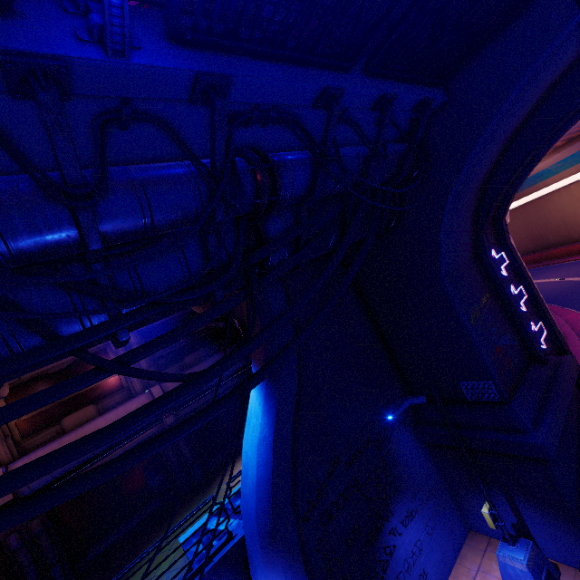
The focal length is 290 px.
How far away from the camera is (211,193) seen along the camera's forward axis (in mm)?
3768

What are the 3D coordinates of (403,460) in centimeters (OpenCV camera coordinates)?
(363, 545, 925)

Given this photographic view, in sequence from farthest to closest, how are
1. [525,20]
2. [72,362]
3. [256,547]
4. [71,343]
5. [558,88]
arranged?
[72,362], [558,88], [256,547], [525,20], [71,343]

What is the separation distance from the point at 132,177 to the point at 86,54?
1.17m

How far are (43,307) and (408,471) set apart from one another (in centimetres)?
1044

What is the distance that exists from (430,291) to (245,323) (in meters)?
8.83

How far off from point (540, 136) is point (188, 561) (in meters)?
14.4

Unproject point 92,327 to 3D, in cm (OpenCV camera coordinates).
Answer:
(-230, 44, 338)

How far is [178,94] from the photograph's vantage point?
306 centimetres

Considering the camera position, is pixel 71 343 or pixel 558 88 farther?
pixel 558 88

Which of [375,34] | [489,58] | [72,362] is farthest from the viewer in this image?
[72,362]

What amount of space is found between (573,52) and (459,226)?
4011 mm

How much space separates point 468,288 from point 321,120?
671 cm

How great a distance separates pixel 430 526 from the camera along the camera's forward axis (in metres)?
9.03

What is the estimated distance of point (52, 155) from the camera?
311cm

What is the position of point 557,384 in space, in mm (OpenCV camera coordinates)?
(7842, 2773, 8492)

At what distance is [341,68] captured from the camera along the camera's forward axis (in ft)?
14.4

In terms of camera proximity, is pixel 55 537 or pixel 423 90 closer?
pixel 423 90

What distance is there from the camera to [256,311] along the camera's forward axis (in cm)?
471

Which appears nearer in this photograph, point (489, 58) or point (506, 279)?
point (489, 58)

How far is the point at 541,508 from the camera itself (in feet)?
25.5

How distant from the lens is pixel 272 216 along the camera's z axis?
18.2 feet

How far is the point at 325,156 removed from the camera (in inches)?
180
